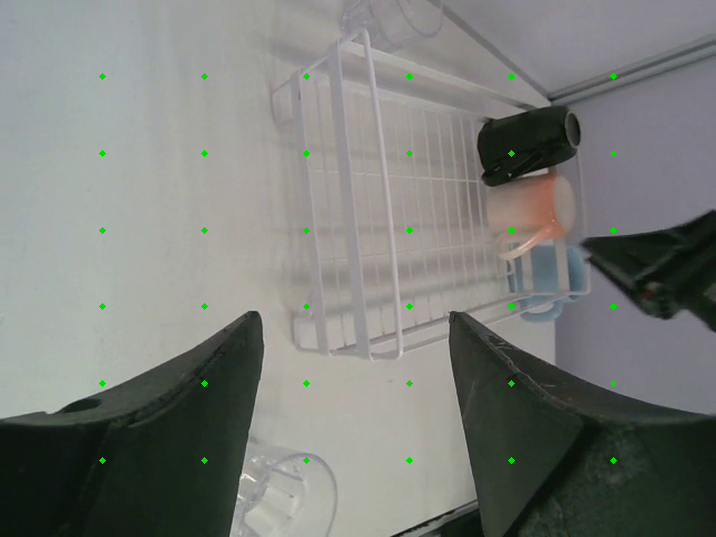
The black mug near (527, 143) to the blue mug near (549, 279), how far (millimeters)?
209 mm
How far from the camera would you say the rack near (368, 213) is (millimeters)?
505 mm
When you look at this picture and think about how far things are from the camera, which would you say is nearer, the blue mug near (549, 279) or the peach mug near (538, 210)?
The peach mug
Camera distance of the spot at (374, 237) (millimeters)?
506 mm
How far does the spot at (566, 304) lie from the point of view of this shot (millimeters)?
873 mm
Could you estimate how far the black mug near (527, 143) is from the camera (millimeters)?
546 mm
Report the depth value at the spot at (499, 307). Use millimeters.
686 mm
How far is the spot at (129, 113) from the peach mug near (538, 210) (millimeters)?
458 mm
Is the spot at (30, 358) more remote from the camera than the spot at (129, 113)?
No
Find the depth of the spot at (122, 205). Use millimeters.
329 mm
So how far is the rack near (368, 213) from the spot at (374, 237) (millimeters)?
29 mm
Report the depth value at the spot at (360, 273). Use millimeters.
348 mm
